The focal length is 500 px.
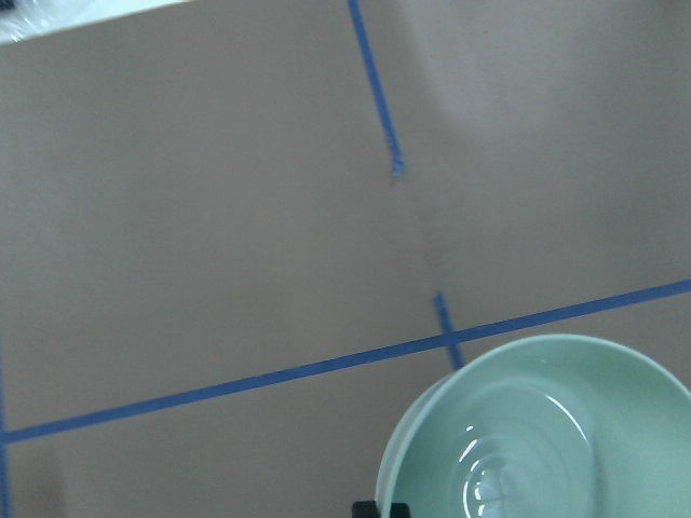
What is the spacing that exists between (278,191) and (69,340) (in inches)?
9.01

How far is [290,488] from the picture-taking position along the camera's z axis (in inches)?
15.88

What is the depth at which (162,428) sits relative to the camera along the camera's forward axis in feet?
1.384

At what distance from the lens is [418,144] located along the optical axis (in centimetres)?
47.1

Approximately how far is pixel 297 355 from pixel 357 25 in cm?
33.4

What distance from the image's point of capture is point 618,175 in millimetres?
450

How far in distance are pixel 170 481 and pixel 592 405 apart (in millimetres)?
341

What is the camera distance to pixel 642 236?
434mm

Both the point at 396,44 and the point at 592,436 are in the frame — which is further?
the point at 396,44

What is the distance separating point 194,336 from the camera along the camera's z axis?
44.0 cm

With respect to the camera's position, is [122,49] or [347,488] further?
[122,49]

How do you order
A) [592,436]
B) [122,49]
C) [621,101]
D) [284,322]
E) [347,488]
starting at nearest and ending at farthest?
[592,436], [347,488], [284,322], [621,101], [122,49]

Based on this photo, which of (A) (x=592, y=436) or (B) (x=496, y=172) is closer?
(A) (x=592, y=436)

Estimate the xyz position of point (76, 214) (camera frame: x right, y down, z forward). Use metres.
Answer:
(-0.257, -0.046, 0.479)

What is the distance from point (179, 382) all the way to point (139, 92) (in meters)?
0.293

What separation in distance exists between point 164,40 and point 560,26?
401mm

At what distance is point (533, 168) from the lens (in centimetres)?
45.7

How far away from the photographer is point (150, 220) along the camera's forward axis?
471 mm

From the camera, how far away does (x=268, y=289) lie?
44.6 cm

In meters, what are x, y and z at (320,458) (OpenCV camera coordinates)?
(-0.021, 0.159, 0.407)

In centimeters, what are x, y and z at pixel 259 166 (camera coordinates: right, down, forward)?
(-8.2, -9.1, 47.7)

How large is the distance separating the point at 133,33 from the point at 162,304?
0.966 feet

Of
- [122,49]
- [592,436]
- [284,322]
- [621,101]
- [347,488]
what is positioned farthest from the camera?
[122,49]
